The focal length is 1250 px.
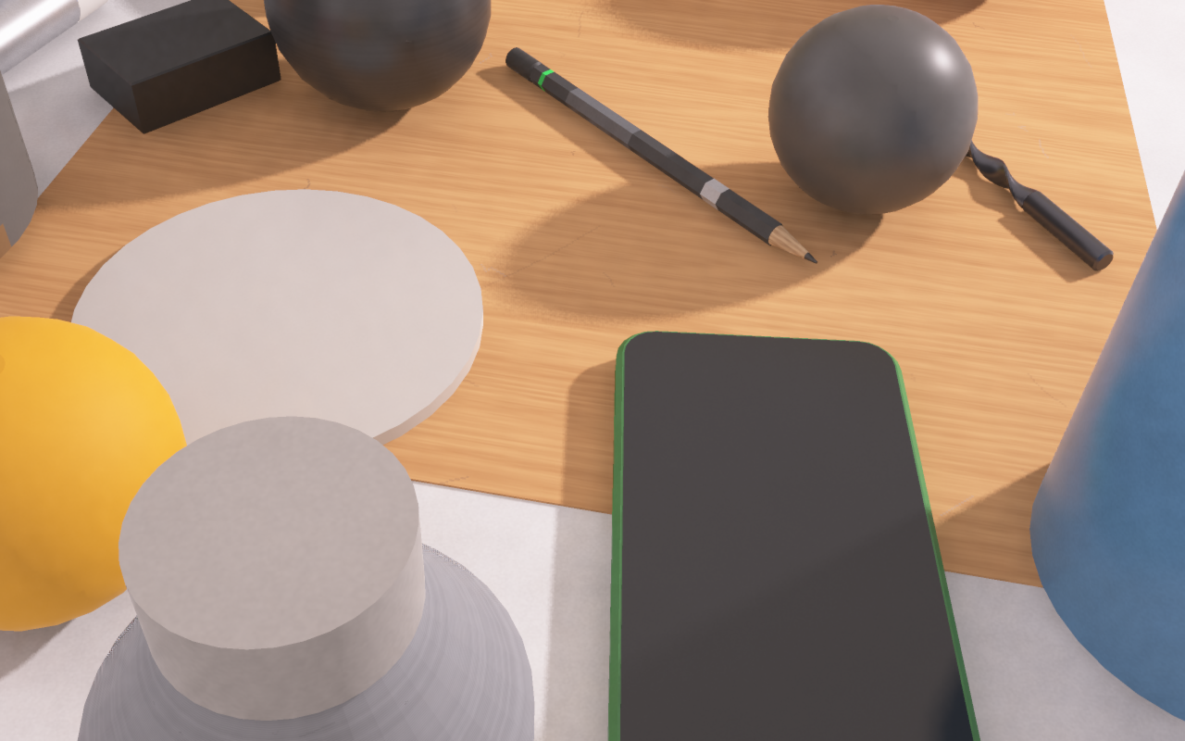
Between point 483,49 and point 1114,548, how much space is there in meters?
0.263

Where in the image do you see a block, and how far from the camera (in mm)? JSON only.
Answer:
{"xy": [180, 61], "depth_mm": 369}

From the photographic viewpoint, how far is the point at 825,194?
0.340 metres

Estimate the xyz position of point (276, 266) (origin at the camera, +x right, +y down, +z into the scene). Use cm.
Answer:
(-8.3, -2.7, 32.6)

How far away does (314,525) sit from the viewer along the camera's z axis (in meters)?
0.128

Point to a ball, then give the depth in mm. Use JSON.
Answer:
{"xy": [873, 109], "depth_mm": 319}

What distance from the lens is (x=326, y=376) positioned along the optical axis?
11.74 inches

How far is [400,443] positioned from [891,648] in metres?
0.119

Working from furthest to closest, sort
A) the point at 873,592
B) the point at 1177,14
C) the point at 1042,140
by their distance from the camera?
1. the point at 1177,14
2. the point at 1042,140
3. the point at 873,592

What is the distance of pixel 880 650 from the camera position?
0.245 metres

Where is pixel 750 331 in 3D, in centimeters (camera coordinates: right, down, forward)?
(4.1, -1.0, 32.2)

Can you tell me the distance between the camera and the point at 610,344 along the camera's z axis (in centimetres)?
31.6

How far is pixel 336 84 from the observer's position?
0.357 meters

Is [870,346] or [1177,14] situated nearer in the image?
[870,346]

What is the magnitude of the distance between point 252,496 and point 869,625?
0.155 metres

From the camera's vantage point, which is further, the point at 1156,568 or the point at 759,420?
the point at 759,420

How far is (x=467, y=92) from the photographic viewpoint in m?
0.396

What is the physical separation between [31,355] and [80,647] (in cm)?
6.2

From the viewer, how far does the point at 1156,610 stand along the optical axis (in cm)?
23.7
